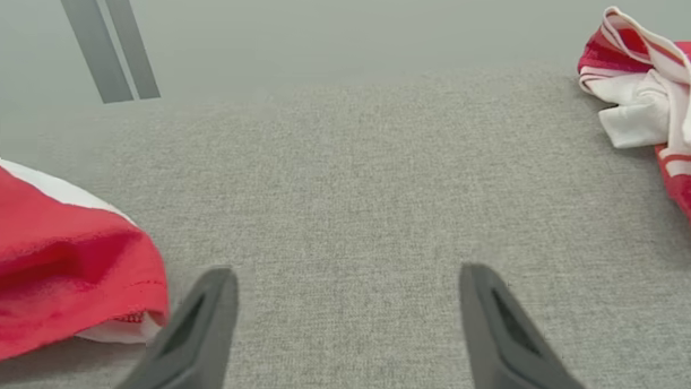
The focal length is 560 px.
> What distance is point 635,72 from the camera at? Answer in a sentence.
Point 635,72 appears at a camera distance of 12.6 inches.
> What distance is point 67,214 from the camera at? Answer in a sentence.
Point 67,214 appears at a camera distance of 8.5 inches.
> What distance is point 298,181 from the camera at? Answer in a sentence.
Point 298,181 appears at a camera distance of 11.3 inches.
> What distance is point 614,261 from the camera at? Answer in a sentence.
Point 614,261 appears at a camera distance of 8.7 inches.
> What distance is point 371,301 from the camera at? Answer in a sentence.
Point 371,301 appears at a camera distance of 8.4 inches.
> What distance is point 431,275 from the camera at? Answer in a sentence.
Point 431,275 appears at a camera distance of 8.8 inches.
